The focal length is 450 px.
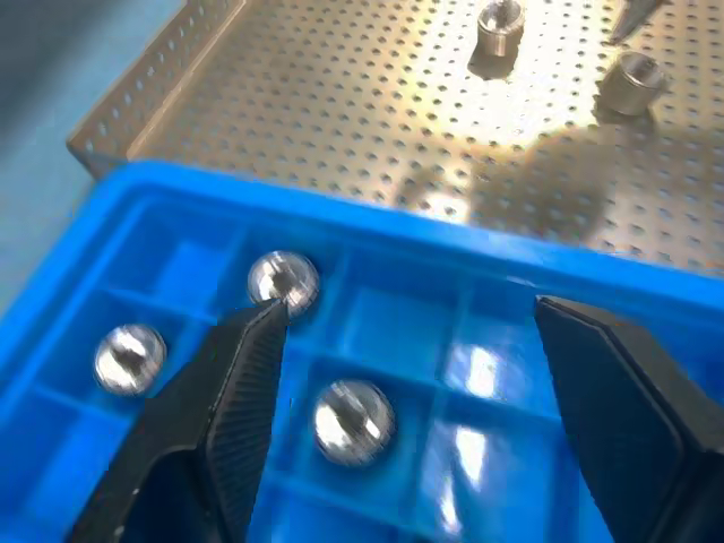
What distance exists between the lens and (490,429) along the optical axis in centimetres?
18.4

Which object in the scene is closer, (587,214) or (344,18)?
(587,214)

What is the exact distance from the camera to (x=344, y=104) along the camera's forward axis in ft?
1.035

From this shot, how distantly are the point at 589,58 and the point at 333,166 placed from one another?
0.672 feet

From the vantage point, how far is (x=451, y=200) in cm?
26.6

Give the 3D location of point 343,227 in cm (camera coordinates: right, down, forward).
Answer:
(-1.0, -2.2, 19.7)

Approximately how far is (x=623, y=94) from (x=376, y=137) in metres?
0.163

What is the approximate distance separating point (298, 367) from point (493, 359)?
3.48 inches

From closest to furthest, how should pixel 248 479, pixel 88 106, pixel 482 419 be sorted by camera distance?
1. pixel 248 479
2. pixel 482 419
3. pixel 88 106

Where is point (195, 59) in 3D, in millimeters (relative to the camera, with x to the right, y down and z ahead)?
(-138, -178, 353)

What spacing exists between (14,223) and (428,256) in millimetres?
287

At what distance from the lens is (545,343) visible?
0.099 meters

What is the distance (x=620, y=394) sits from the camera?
7.0cm

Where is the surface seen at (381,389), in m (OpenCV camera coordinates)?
(0.008, 0.050, 0.195)

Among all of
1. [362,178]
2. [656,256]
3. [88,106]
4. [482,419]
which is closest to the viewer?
[482,419]

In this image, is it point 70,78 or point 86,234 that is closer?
point 86,234

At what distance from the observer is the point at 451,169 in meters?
0.278

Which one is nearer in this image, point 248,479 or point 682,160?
point 248,479

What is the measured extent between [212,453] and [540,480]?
158 mm

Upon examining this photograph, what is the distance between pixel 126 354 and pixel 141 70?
22.7cm

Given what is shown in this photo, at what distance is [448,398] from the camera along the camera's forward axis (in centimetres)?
18.4

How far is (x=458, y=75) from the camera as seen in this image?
32.0 cm

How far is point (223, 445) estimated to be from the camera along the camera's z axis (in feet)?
0.209
